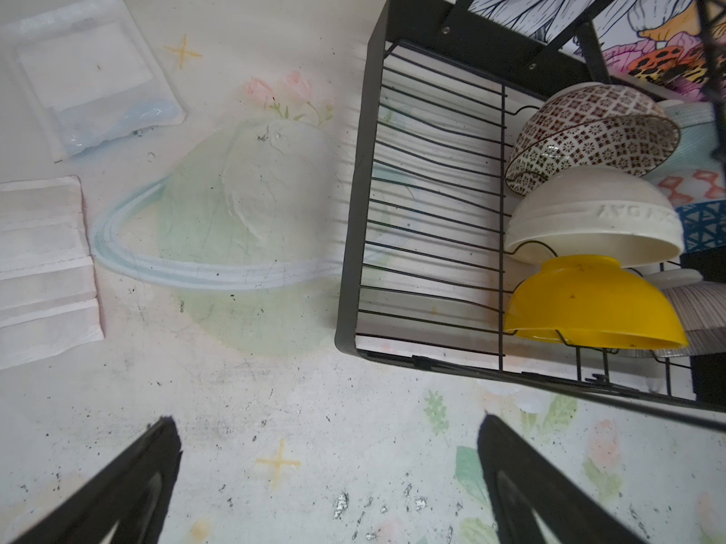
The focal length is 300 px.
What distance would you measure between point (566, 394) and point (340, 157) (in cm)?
29.8

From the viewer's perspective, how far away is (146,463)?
0.071 meters

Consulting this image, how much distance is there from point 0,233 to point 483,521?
1.408 feet

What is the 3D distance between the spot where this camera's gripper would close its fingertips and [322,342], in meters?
0.161

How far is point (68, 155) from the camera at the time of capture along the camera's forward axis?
0.199 metres

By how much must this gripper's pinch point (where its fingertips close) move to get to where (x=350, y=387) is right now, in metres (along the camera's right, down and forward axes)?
(-0.001, 0.042, 0.163)

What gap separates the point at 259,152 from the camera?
0.254 metres

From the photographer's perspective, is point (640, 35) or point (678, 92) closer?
point (640, 35)

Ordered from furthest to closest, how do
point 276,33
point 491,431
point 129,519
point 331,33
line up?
point 331,33
point 276,33
point 491,431
point 129,519

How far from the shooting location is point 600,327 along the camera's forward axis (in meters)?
0.233

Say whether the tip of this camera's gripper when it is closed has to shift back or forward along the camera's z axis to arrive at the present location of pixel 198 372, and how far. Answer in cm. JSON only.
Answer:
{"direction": "forward", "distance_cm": 12.2}

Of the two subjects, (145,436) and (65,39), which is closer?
(145,436)

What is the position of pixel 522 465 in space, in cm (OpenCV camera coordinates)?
(4.0, 4.6, 8.5)

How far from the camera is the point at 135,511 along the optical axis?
0.066 m

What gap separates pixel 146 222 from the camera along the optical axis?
0.215 m

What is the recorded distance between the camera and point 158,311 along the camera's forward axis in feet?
0.695

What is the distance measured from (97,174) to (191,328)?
0.427 feet

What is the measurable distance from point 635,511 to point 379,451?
0.290 m

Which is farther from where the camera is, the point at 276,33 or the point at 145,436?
the point at 276,33

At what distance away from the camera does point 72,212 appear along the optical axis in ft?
0.645

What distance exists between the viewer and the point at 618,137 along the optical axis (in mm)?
264

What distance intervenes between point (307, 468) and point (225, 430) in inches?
2.72

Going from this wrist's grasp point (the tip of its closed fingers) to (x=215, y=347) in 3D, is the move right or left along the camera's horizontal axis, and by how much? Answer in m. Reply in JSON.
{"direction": "left", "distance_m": 0.102}

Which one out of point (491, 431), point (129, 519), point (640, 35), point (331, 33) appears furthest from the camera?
point (640, 35)

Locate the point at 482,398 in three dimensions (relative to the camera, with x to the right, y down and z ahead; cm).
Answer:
(10.8, 11.0, 30.3)

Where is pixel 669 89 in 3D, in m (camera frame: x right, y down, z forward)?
(0.470, -0.265, 0.521)

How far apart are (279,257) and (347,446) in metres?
0.154
